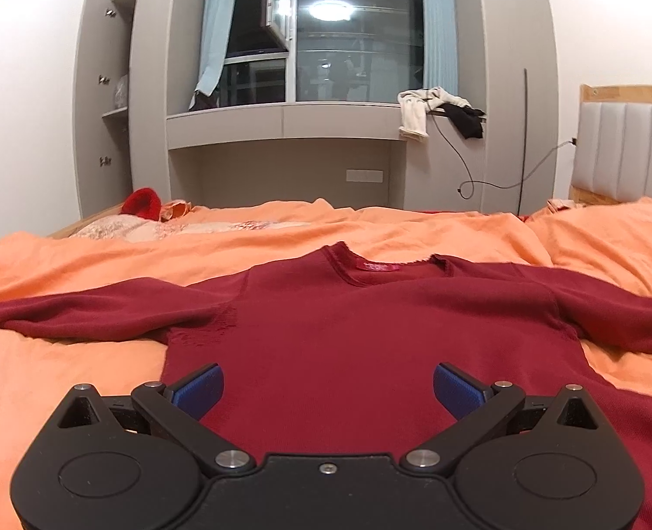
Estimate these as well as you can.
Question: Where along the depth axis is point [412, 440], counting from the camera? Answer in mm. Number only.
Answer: 182

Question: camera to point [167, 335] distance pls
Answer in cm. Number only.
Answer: 29.2

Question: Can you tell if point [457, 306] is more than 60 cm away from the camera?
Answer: Nope

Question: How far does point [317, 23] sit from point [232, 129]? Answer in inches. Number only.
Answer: 54.0

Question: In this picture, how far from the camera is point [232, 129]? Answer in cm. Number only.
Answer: 169.0

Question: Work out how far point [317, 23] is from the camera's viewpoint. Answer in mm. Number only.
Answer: 2123

